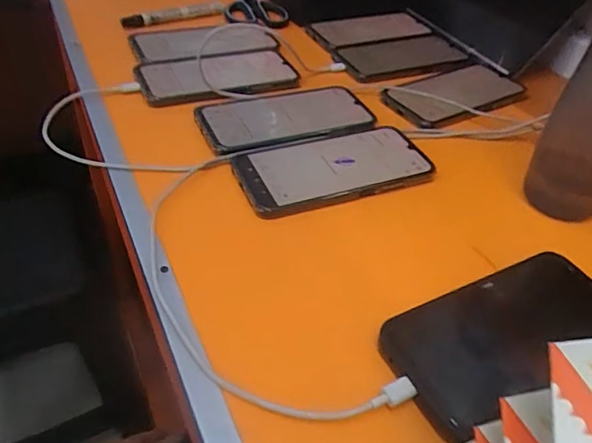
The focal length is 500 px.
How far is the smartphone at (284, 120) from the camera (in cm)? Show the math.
Edge pixels: (201, 132), (368, 108)
Real size across the view ≈ 16.8 cm
Size in pixels = sqrt((368 - 201)^2 + (132 - 108)^2) = 169 px
Depth = focal length * real size / size in pixels = 500 * 16.8 / 169 = 49.7 cm
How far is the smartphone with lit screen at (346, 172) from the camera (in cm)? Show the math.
Edge pixels: (243, 191), (423, 153)
Real size across the view ≈ 16.3 cm
Size in pixels = sqrt((423 - 243)^2 + (191 - 153)^2) = 184 px
Depth = focal length * real size / size in pixels = 500 * 16.3 / 184 = 44.3 cm
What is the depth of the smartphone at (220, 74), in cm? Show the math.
Edge pixels: (141, 89), (297, 72)
Real size across the view ≈ 17.3 cm
Size in pixels = sqrt((297 - 141)^2 + (89 - 72)^2) = 157 px
Depth = focal length * real size / size in pixels = 500 * 17.3 / 157 = 55.1 cm
